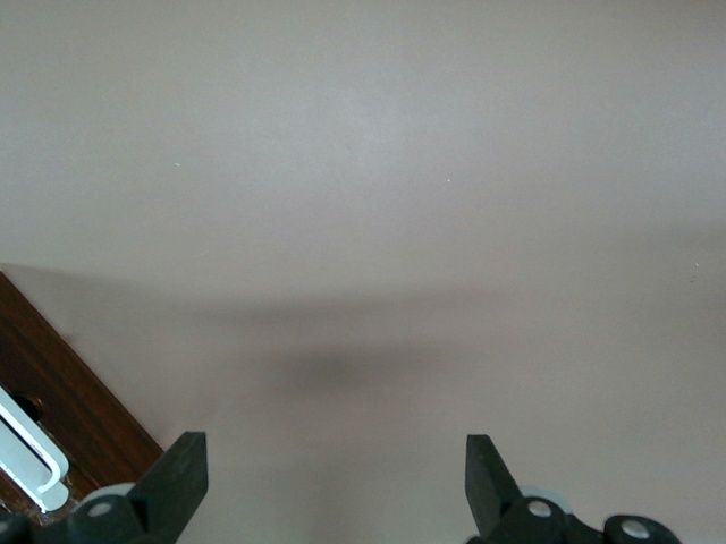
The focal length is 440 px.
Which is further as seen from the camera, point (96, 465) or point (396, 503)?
point (396, 503)

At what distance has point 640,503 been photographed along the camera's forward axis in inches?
25.72

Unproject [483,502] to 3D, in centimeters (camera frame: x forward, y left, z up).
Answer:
(12.6, -3.4, -6.5)

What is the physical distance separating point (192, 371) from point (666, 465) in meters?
0.69

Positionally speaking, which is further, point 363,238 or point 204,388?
point 204,388

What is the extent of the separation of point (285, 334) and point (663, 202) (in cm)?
52.0

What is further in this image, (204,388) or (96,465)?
(204,388)

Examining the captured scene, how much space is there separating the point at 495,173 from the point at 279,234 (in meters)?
0.28

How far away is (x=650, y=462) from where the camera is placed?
2.099 ft

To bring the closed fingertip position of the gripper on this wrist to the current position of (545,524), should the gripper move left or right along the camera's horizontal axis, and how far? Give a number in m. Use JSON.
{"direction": "right", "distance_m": 0.052}

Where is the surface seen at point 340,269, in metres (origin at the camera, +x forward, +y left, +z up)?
(0.569, 0.033, 0.012)

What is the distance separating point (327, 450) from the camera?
622 mm

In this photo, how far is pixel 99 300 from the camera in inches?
22.42

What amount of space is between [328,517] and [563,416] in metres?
0.37

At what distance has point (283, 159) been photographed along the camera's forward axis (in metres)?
0.54

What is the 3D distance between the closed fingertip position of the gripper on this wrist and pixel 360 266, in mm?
411

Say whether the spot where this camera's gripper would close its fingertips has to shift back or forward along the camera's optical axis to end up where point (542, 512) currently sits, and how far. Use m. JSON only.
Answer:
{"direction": "back", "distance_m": 0.063}

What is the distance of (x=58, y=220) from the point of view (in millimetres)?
547

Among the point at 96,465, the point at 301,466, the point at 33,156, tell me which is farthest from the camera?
the point at 301,466

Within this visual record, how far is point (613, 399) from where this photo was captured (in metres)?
0.62

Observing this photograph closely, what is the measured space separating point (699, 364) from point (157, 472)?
0.72 metres

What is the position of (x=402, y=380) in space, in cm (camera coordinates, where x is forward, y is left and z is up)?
(60.3, -4.9, -14.0)

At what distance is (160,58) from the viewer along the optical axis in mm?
513

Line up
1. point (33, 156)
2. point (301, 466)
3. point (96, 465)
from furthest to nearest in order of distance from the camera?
point (301, 466) > point (33, 156) > point (96, 465)

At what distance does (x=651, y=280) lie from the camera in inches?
22.96

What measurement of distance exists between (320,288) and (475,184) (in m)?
0.24

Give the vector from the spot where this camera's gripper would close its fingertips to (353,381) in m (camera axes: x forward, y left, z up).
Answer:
(0.438, 0.006, -0.089)
